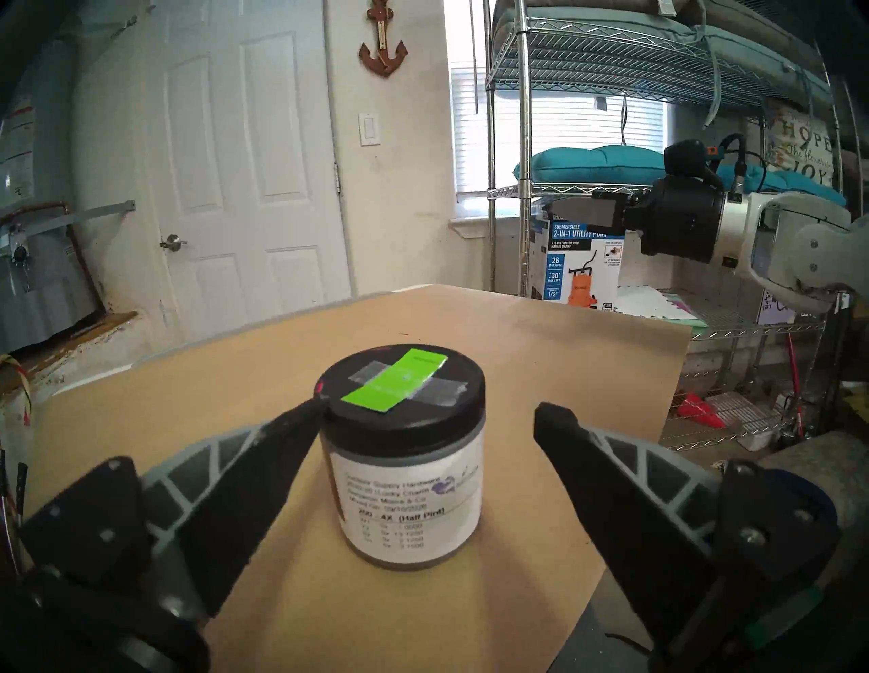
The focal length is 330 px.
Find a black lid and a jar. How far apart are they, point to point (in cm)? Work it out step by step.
Black lid: at (409, 408), depth ~ 11.6 cm
Jar: at (409, 498), depth ~ 11.7 cm
Gap in the image plane ~ 3.4 cm
Depth gap = 11.7 - 11.6 = 0.1 cm
Straight-line distance = sqrt(gap in the image plane**2 + depth gap**2) = sqrt(3.4**2 + 0.1**2) = 3.4 cm
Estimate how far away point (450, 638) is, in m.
0.107
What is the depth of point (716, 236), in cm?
25.6
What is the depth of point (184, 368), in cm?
32.7
